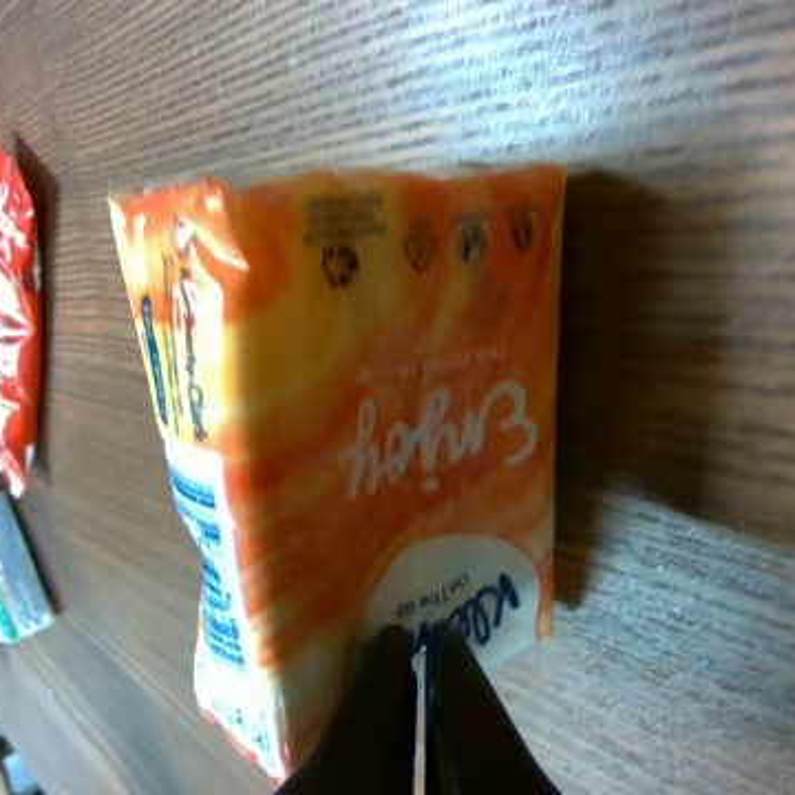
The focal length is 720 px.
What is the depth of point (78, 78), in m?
0.183
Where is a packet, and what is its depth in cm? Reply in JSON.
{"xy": [345, 294], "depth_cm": 7.4}
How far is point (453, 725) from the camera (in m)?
0.066
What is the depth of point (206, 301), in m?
0.067
